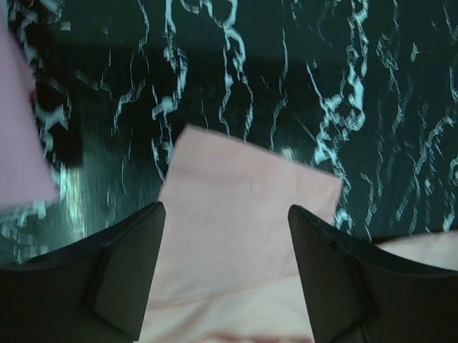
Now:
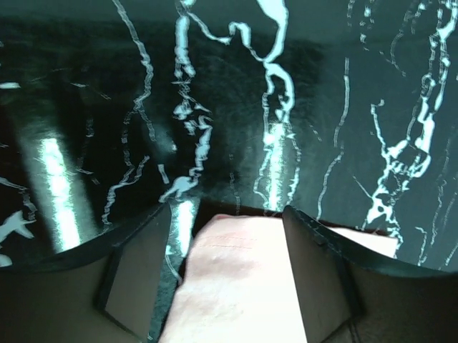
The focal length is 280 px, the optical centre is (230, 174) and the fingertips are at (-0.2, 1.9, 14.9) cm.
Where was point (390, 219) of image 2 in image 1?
[336, 164]
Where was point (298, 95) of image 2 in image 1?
[249, 53]
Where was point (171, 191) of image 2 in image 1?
[159, 111]
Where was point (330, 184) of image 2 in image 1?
[279, 123]
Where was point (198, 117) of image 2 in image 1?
[179, 61]
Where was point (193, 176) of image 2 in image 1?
[175, 102]
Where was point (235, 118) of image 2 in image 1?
[204, 63]
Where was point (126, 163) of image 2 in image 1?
[130, 87]
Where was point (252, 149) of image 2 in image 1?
[217, 88]
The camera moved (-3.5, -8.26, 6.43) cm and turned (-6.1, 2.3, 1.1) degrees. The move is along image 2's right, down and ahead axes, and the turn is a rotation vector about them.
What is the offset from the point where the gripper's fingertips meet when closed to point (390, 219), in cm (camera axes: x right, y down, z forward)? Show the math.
Match in image 1: (336, 164)
Lens distortion: small
Without the rotation = (336, 164) rotated by (6.1, -2.3, -1.1) degrees = (324, 132)
Parallax in y = 132 - 219 = -87 px
Pixels from centre = 132 - 174 = -42 px
Depth = (focal length × move down - pixels from centre × move ahead) / parallax = (280 × (-8.26) - (-42) × 6.43) / (-87) = (-2312.8 - (-270.06)) / (-87) = -2042.74 / (-87) = 23.5 cm
Right of the camera ≈ 13.7 cm
Down from the camera ≈ 3.8 cm
Offset = (right, down, depth) - fingertips = (13.7, 3.8, 23.5) - (-0.2, 1.9, 14.9) = (13.9, 1.9, 8.6) cm
Between the fingers? no
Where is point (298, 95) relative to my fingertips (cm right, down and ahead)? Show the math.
Match in image 1: (249, 53)
Lens distortion: small
Without the rotation = (249, 53) rotated by (6.1, -2.3, -1.1) degrees = (236, 16)
Parallax in y = 16 - 95 = -79 px
Pixels from centre = 16 - 174 = -158 px
Depth = (focal length × move down - pixels from centre × move ahead) / parallax = (280 × (-8.26) - (-158) × 6.43) / (-79) = (-2312.8 - (-1015.94)) / (-79) = -1296.86 / (-79) = 16.4 cm
Right of the camera = (x - centre x) × depth / focal length = (298 - 230) × 16.4 / 280 = 4.0 cm
Down from the camera = (y - centre y) × depth / focal length = (95 - 174) × 16.4 / 280 = -4.6 cm
Offset = (right, down, depth) - fingertips = (4.0, -4.6, 16.4) - (-0.2, 1.9, 14.9) = (4.2, -6.5, 1.5) cm
Between the fingers? no
